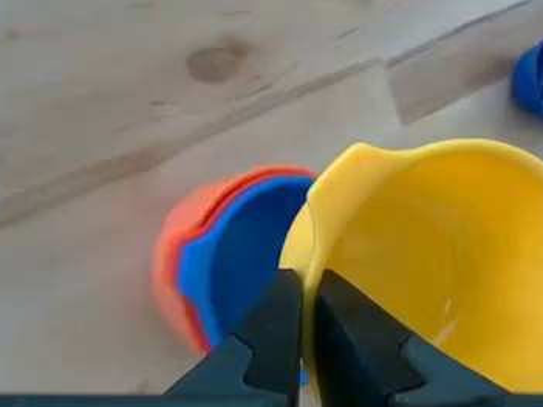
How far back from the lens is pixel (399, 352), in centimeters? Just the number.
6.9
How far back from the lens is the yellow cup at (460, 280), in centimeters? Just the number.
13.4
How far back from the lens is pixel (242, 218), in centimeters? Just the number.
17.6
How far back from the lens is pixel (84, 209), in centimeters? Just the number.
20.4
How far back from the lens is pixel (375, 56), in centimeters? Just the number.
28.7
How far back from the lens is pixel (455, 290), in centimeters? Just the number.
13.4
